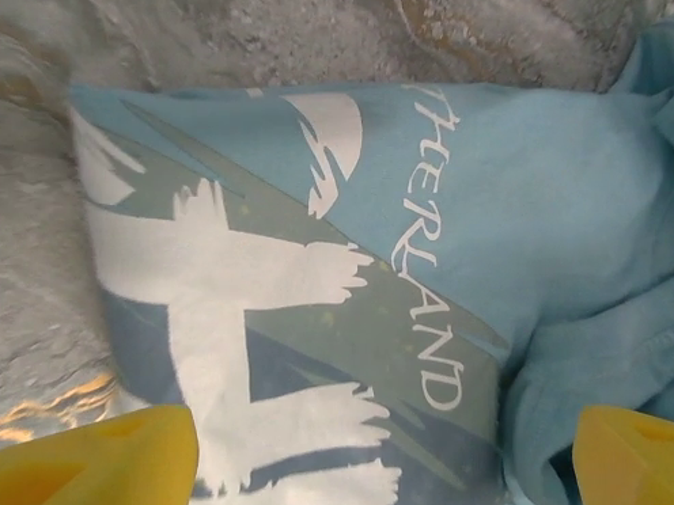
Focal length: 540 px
the spot at pixel x=648, y=118 range from camera - 215 mm
the spot at pixel x=170, y=451 range from camera - 87 mm
the spot at pixel x=90, y=253 range from camera - 145 mm
the spot at pixel x=95, y=393 range from camera - 154 mm
